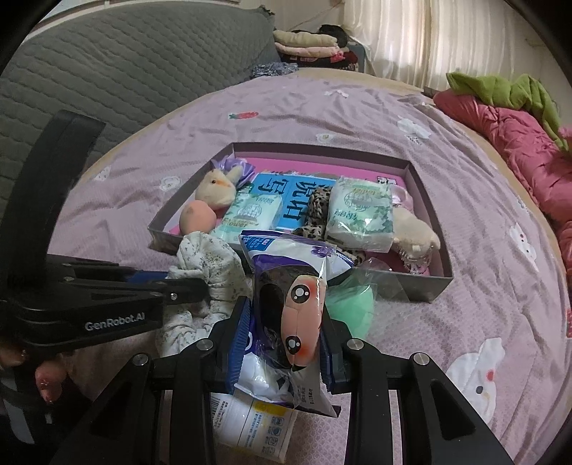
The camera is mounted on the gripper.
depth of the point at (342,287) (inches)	5.9
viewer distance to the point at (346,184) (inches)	7.6
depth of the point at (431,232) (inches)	6.6
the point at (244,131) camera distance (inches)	16.6
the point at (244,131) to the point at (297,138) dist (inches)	4.8
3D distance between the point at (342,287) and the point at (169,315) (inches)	5.2
